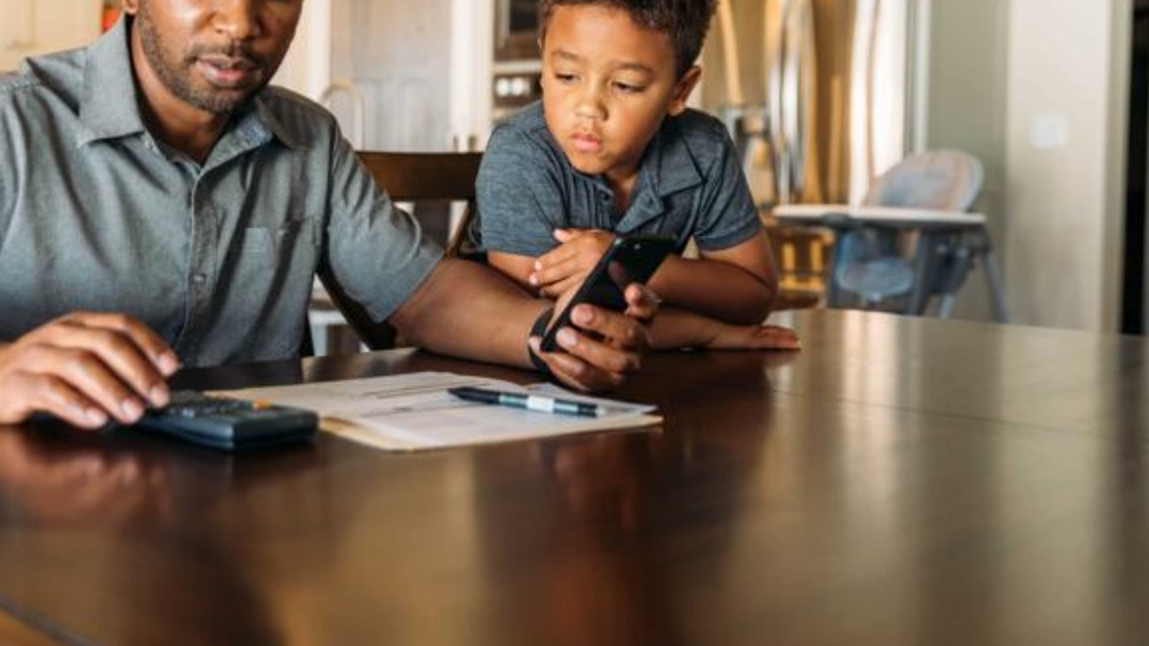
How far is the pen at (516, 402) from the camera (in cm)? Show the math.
Opposite edges: (447, 391), (603, 411)
Physical span parallel to the image plane ≈ 11.6 cm
Apparent span = sqrt((603 - 447)^2 + (411 - 391)^2) = 157 px
Focal length ≈ 1370 px
Distance = focal length * physical span / apparent span = 1370 * 11.6 / 157 = 101.2 cm
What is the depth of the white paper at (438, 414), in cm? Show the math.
Opposite edges: (220, 392), (659, 422)
Physical span parallel to the image plane ≈ 31.0 cm
Apparent span = sqrt((659 - 220)^2 + (422 - 392)^2) = 440 px
Distance = focal length * physical span / apparent span = 1370 * 31.0 / 440 = 96.5 cm
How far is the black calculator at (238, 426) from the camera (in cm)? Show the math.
Opposite edges: (146, 413), (313, 435)
Physical span parallel to the image plane ≈ 10.3 cm
Apparent span = sqrt((313 - 146)^2 + (435 - 413)^2) = 168 px
Distance = focal length * physical span / apparent span = 1370 * 10.3 / 168 = 84.0 cm
